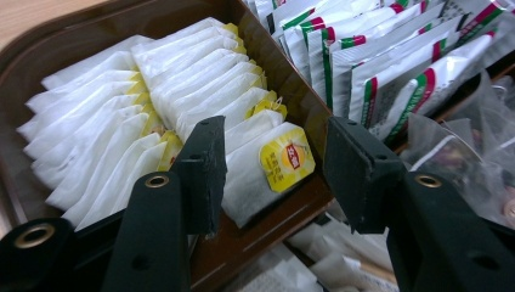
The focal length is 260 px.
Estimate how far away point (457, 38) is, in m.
0.148
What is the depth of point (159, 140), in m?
0.130
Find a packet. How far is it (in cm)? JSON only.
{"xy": [67, 74], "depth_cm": 12.4}
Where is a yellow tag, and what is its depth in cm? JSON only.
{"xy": [287, 159], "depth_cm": 14.4}
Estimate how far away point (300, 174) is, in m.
0.148
